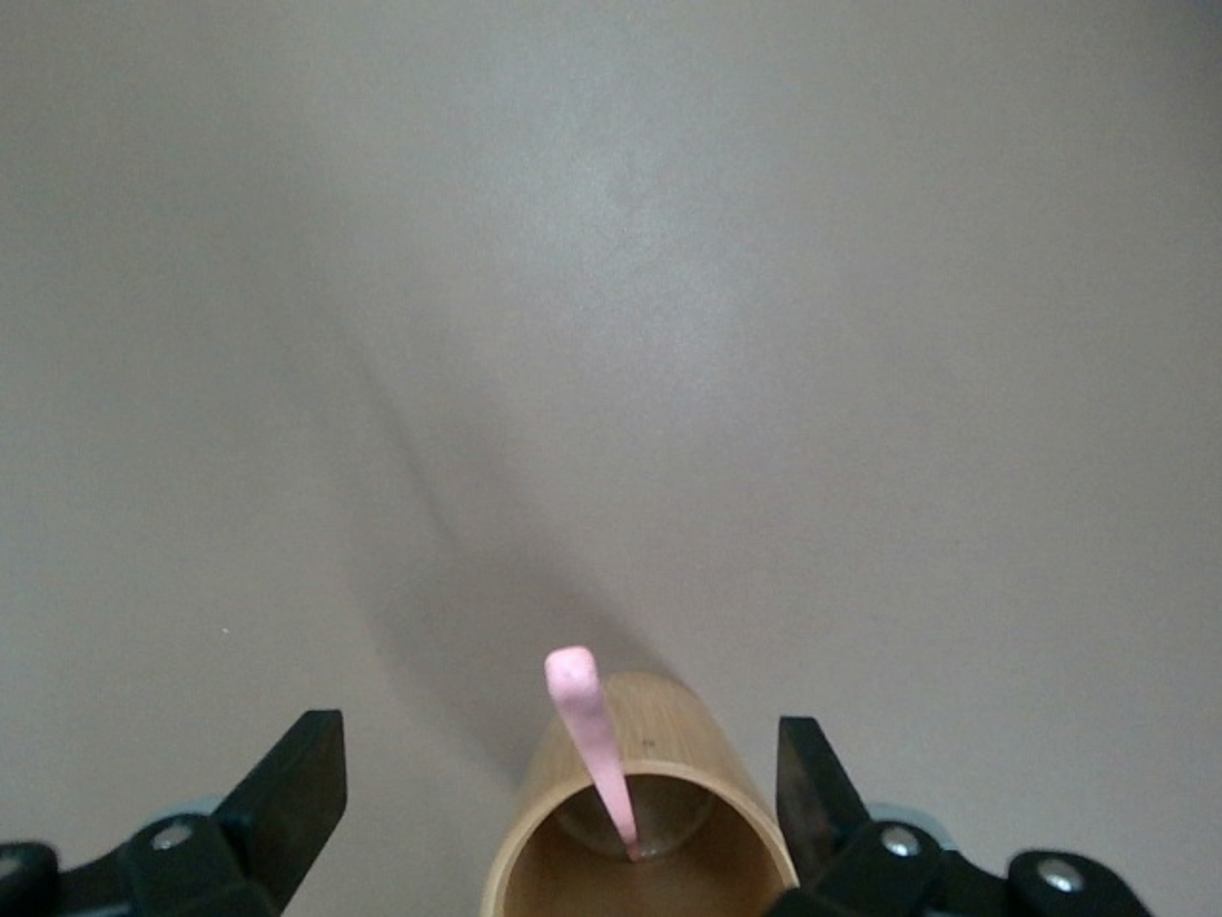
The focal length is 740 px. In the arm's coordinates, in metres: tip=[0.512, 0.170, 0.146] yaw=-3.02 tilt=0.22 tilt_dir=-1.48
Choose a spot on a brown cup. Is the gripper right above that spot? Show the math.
Brown cup: at (715, 860)
Going straight down, the gripper lands at: (585, 641)
Gap right in the image ~ 0.046 m
Gap up in the image ~ -0.073 m
Image right, in the arm's axes = (cos(yaw), sin(yaw)) = (cos(-3.02), sin(-3.02)) = (-0.993, -0.121)
Image up, in the arm's axes = (-sin(yaw), cos(yaw)) = (0.121, -0.993)
Move = gap right * image right + gap up * image up = 0.046 * (-0.993, -0.121) + (-0.073) * (0.121, -0.993) = (-0.055, 0.067) m
Goal = tip + move = (0.512, 0.170) + (-0.055, 0.067) = (0.457, 0.237) m
Distance to move = sqrt((-0.055)**2 + 0.067**2) = 0.087 m
Lined up (within 0.02 m)? 0.087 >= 0.02, so no
